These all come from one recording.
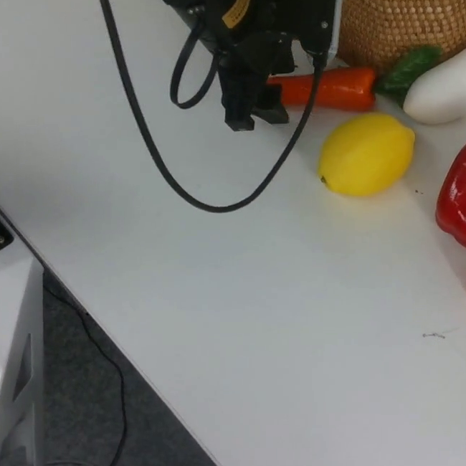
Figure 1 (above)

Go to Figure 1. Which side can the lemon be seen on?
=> right
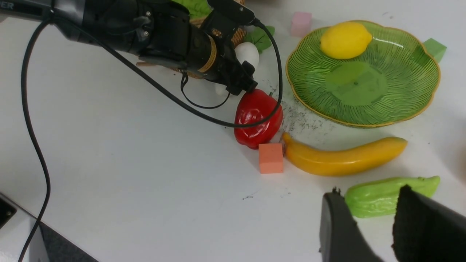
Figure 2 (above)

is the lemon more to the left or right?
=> right
